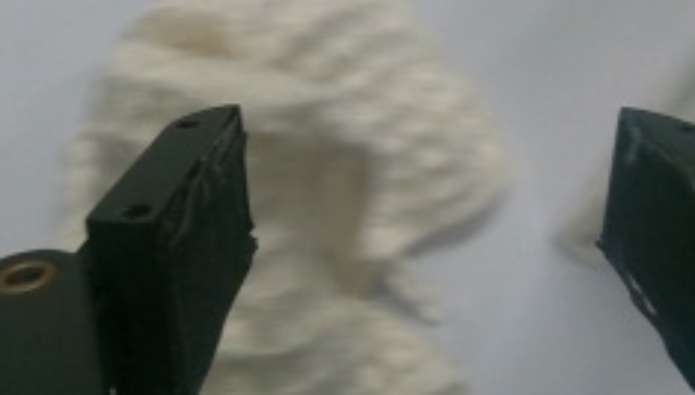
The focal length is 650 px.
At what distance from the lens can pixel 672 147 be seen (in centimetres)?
9.0

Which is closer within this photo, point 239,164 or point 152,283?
point 152,283

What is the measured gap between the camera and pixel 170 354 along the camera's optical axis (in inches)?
3.18

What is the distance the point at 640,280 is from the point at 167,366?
6.8cm

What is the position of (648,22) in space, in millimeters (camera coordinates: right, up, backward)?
(124, 72, -253)

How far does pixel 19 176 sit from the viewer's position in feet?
0.722

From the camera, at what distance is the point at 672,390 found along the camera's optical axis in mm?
192

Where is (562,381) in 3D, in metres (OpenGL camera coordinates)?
(0.065, -0.055, -0.193)

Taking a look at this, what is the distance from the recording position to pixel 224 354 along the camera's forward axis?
0.128 metres

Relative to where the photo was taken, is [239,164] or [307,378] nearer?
[239,164]

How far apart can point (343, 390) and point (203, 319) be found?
8.6 centimetres

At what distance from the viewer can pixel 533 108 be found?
0.235 metres

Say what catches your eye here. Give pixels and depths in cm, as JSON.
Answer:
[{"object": "cream knitted cloth", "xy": [310, 253], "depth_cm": 14.5}]

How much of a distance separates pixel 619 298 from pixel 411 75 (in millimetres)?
98

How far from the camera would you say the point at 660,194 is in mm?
90

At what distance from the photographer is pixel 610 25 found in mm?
253

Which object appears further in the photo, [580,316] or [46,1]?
[46,1]

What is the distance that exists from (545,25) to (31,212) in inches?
7.84
